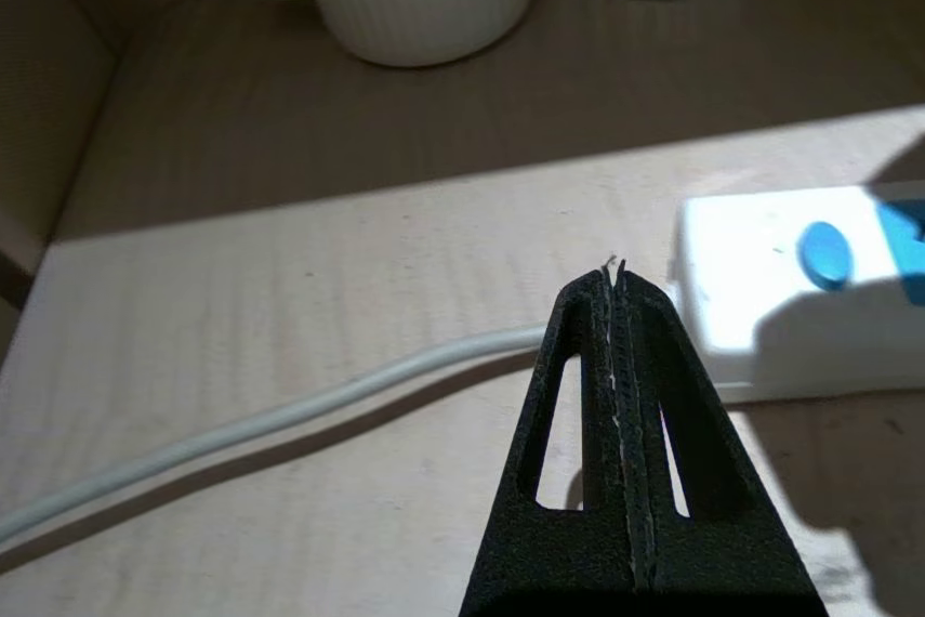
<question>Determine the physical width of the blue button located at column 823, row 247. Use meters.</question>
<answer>0.013 m.</answer>
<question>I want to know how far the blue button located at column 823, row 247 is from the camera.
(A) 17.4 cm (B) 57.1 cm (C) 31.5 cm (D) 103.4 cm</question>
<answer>A</answer>
